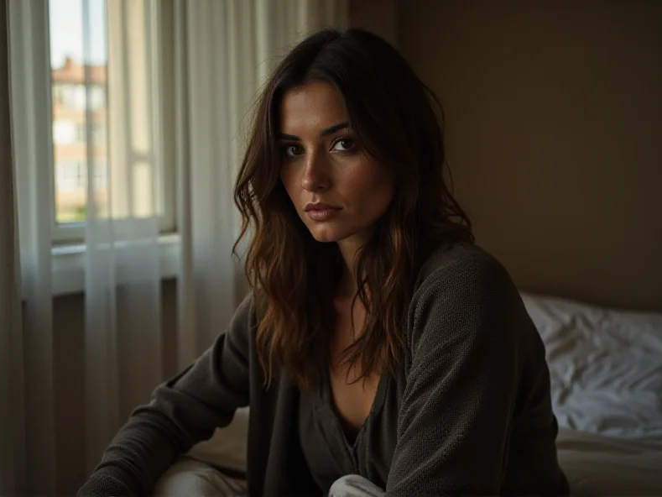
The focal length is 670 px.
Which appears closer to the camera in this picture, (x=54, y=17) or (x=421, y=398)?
(x=421, y=398)

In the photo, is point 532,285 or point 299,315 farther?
point 532,285

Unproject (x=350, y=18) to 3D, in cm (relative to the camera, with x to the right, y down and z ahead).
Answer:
(7, -84, 244)

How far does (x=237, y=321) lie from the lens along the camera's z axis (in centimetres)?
119

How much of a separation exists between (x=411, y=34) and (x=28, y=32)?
165cm

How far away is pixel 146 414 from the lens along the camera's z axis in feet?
3.73

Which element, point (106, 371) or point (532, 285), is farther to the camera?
point (532, 285)

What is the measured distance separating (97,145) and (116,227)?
0.20 metres

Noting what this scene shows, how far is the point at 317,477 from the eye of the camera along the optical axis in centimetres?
113

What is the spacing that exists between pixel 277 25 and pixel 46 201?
986 mm

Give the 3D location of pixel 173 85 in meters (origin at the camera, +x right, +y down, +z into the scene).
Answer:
(-0.43, -0.44, 1.80)

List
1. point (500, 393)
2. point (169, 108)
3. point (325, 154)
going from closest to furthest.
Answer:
point (500, 393) → point (325, 154) → point (169, 108)

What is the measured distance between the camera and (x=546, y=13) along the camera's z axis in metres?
2.34

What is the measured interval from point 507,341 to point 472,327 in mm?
48

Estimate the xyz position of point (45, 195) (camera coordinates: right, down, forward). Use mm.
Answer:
(-609, -114, 1419)

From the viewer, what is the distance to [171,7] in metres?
1.78

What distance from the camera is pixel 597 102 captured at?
2286 millimetres

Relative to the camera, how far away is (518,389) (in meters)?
0.94

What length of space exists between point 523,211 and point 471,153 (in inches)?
12.0

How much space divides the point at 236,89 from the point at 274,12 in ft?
1.00

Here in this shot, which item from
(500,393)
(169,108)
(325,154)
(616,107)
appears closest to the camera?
(500,393)

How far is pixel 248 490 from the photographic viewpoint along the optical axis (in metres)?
1.20

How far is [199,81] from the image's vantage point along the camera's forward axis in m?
1.84
